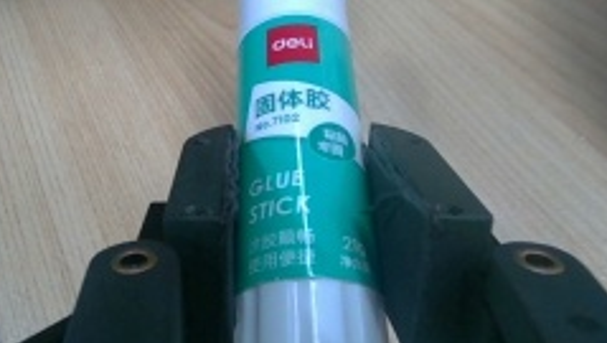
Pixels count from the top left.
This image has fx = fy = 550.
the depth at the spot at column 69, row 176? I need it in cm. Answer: approx. 15.3 cm
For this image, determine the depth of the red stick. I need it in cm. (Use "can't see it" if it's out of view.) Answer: can't see it
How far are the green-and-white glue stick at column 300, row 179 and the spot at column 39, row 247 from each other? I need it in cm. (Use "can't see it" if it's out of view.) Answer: approx. 8.9 cm
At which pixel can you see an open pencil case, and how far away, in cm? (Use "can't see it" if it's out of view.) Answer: can't see it
